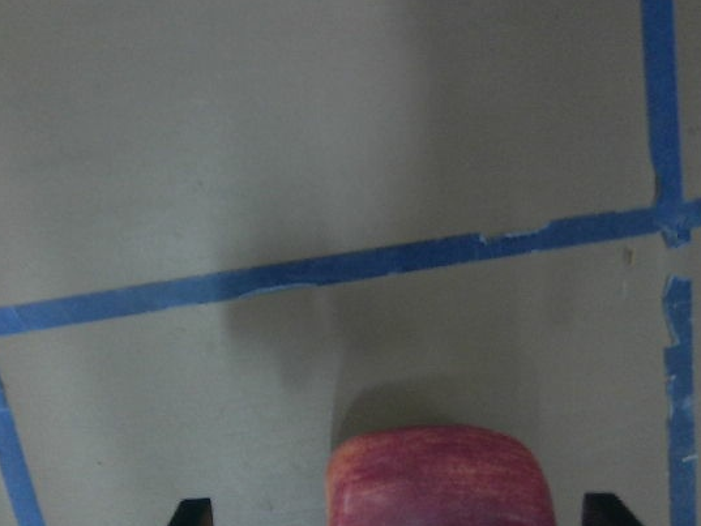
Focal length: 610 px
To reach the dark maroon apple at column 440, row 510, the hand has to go right.
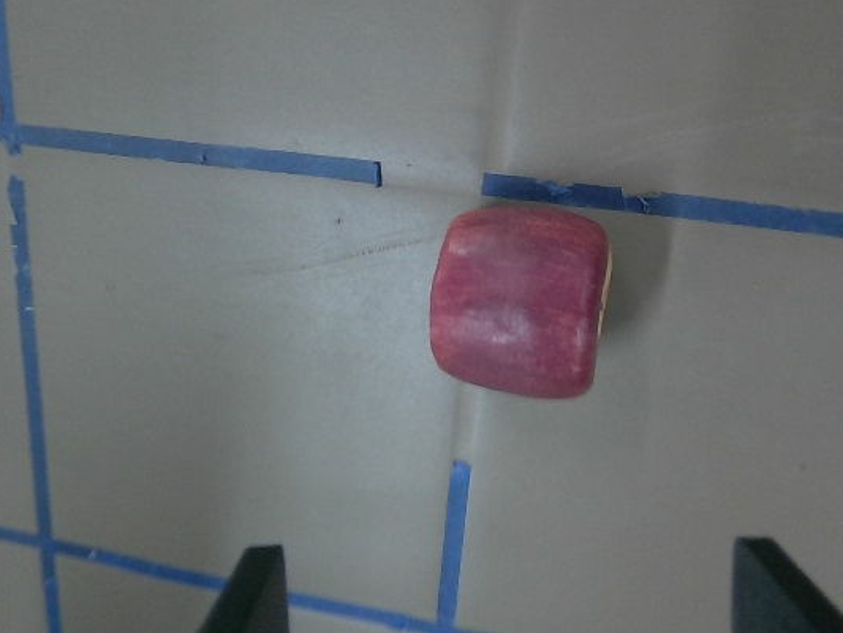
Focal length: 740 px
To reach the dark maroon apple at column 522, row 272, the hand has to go right.
